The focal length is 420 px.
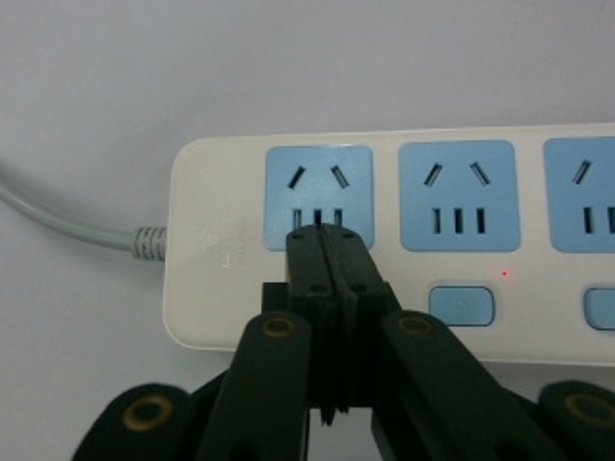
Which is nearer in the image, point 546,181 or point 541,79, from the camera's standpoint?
point 546,181

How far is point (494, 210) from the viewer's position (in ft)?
0.415

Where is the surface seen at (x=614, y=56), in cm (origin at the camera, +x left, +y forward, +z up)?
(-11.7, 16.4, 6.6)

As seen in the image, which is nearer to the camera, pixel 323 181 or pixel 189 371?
pixel 323 181

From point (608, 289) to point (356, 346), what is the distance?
0.085m

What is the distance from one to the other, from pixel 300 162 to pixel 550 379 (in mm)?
111

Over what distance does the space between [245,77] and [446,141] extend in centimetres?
9.1

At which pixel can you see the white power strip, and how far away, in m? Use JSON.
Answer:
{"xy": [427, 239], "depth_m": 0.127}

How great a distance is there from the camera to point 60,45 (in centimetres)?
19.1

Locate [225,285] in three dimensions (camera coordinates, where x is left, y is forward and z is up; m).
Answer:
(0.026, 0.132, -0.017)

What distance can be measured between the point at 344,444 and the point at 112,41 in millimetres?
197

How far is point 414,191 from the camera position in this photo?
5.11 inches

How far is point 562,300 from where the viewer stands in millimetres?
121

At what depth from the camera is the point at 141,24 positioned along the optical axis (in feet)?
0.616

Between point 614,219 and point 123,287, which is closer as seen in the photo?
point 614,219

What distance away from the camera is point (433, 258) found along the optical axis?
12.6cm

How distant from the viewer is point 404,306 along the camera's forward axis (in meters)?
0.125

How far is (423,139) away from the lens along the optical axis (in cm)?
13.3
